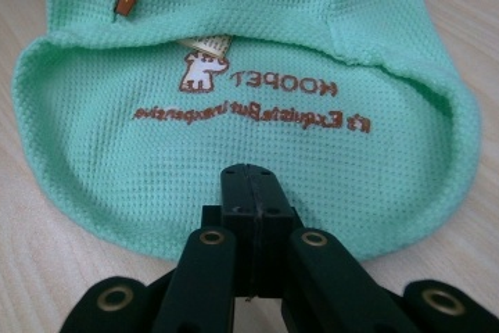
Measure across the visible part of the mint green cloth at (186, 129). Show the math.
True size ~ 15.2 cm
Endpoints: (20, 129), (478, 129)
Size in the image = 478 - 20 = 458 px
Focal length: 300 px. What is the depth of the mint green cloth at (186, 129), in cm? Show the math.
Distance = focal length * true size / size in the image = 300 * 15.2 / 458 = 10.0 cm
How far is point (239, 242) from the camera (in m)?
0.073
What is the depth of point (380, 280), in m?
0.089
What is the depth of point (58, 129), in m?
0.109
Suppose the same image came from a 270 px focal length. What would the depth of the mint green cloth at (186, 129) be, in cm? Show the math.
Distance = focal length * true size / size in the image = 270 * 15.2 / 458 = 9.0 cm
